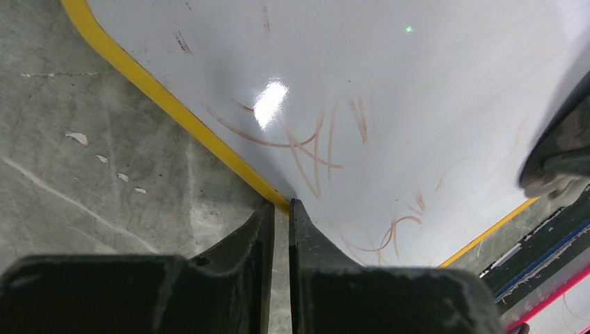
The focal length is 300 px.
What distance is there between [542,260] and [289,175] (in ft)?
1.036

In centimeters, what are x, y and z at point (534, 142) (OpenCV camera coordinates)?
(15.5, -1.7, 19.1)

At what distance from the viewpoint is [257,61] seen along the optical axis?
11.0 centimetres

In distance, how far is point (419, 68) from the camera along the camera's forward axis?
5.26 inches

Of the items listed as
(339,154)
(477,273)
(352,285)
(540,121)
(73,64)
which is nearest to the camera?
(352,285)

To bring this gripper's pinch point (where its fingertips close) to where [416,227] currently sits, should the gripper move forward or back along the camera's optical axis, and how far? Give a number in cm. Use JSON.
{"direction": "forward", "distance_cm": 4.8}

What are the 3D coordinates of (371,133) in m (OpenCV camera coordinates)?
(0.037, -0.017, 0.144)

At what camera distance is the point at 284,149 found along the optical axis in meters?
0.133

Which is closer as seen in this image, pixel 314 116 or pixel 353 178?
pixel 314 116

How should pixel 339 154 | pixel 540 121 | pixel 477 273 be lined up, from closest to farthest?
pixel 339 154
pixel 540 121
pixel 477 273

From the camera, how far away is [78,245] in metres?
0.128

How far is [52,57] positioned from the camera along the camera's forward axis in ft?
0.301

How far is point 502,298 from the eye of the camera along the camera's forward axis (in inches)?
12.56

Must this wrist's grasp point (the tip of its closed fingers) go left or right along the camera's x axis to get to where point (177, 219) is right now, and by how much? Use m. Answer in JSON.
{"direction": "left", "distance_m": 0.048}

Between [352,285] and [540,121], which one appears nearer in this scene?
[352,285]

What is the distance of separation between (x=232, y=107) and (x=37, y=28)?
0.061m

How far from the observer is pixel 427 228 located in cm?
20.2

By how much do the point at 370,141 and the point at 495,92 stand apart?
7.5 centimetres

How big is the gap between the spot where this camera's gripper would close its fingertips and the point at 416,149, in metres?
0.077

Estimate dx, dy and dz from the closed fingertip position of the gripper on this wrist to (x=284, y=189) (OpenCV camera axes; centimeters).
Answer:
(0.1, -0.8, -0.4)

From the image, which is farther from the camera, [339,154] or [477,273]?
[477,273]

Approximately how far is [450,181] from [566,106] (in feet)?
0.279

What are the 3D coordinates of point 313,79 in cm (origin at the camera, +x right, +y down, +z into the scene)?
(0.8, -3.6, 12.1)

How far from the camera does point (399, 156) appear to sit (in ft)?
0.519

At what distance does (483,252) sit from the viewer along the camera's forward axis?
25.9 centimetres

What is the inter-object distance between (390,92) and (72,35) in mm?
120

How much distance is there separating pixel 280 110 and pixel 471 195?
5.93 inches
